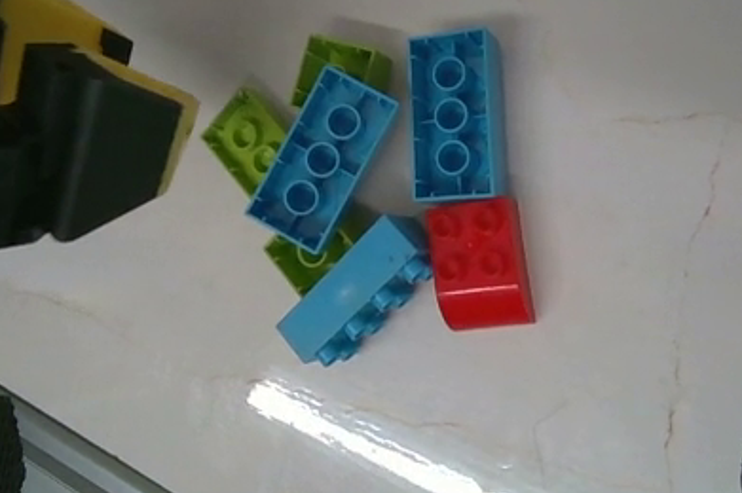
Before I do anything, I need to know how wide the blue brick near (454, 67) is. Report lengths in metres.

0.034 m

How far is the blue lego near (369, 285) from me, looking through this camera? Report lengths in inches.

10.9 in

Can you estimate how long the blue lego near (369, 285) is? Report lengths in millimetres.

68 mm

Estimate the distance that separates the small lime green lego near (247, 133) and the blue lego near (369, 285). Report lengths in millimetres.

98 mm

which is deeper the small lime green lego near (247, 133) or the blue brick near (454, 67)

The small lime green lego

